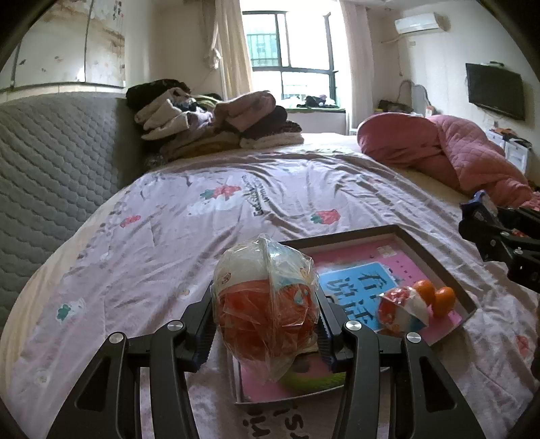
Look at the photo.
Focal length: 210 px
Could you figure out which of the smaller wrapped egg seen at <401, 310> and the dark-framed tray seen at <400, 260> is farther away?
The more distant is the dark-framed tray.
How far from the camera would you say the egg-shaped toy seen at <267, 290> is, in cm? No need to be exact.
The depth is 7 centimeters.
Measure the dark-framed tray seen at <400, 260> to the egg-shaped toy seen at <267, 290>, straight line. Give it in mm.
309 millimeters
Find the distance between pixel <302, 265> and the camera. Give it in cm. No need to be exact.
About 9 centimeters from the camera.
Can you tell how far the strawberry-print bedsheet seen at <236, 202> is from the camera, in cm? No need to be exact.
Estimated at 50 centimeters.
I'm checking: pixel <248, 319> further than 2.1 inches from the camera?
Yes
